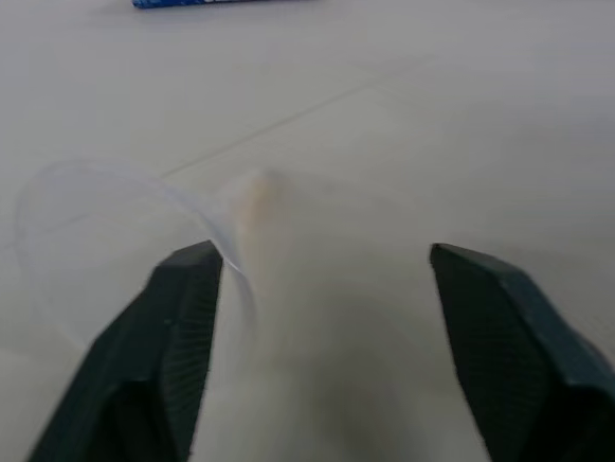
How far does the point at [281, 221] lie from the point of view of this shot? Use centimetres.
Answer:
Estimated at 13.8 centimetres.
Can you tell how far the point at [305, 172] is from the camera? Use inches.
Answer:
It's about 6.1 inches away.
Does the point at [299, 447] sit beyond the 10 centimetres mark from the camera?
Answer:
no
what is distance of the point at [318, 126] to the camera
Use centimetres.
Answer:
17.8 centimetres.
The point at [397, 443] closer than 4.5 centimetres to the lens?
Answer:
no
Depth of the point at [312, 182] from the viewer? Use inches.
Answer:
That's 6.0 inches.
